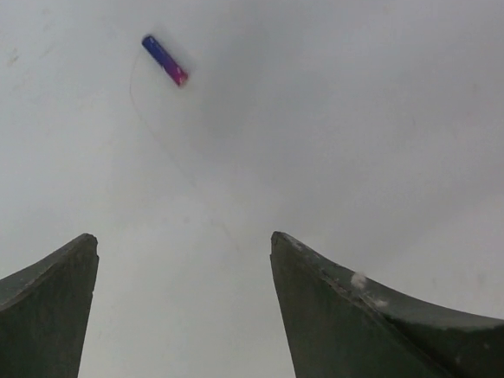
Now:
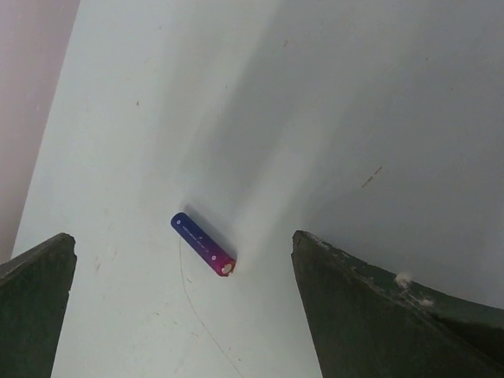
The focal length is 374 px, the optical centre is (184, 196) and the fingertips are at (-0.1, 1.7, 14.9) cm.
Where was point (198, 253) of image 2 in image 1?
[166, 65]
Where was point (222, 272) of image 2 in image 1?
[180, 83]
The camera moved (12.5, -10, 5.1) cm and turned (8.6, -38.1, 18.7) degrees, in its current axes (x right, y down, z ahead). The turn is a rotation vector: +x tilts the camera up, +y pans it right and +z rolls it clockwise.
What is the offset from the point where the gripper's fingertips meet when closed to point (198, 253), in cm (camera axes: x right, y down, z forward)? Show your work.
Match in image 1: (166, 65)
Lens distortion: small
Corrected for the turn = (166, 65) rotated by (-8.6, 38.1, -18.7) degrees = (396, 79)
Shift in x = 396 - 198 = 198 px
Pixels from centre = 396 - 184 = 212 px
Depth = (focal length * move right - pixels from centre * move ahead) / shift = (374 * 12.5 - 212 * 5.1) / 198 = (4675 - 1081.2) / 198 = 3593.8 / 198 = 18.2 cm
Right of the camera = (x - centre x) * depth / focal length = (198 - 184) * 18.2 / 374 = 0.7 cm
Down from the camera = (y - centre y) * depth / focal length = (253 - 196) * 18.2 / 374 = 2.8 cm
Offset = (right, down, depth) - fingertips = (0.7, 2.8, 18.2) - (-0.1, 1.7, 14.9) = (0.8, 1.1, 3.3) cm
Is that point where the fingertips would close? no
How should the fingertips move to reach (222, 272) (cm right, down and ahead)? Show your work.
Match in image 1: (180, 83)
Lens distortion: small
Corrected for the turn = (180, 83) rotated by (-8.6, 38.1, -18.7) degrees = (421, 88)
Shift in x = 421 - 222 = 199 px
Pixels from centre = 421 - 184 = 237 px
Depth = (focal length * move right - pixels from centre * move ahead) / shift = (374 * 12.5 - 237 * 5.1) / 199 = (4675 - 1208.7) / 199 = 3466.3 / 199 = 17.4 cm
Right of the camera = (x - centre x) * depth / focal length = (222 - 184) * 17.4 / 374 = 1.8 cm
Down from the camera = (y - centre y) * depth / focal length = (272 - 196) * 17.4 / 374 = 3.5 cm
Offset = (right, down, depth) - fingertips = (1.8, 3.5, 17.4) - (-0.1, 1.7, 14.9) = (1.9, 1.8, 2.5) cm
Is that point where the fingertips would close? no
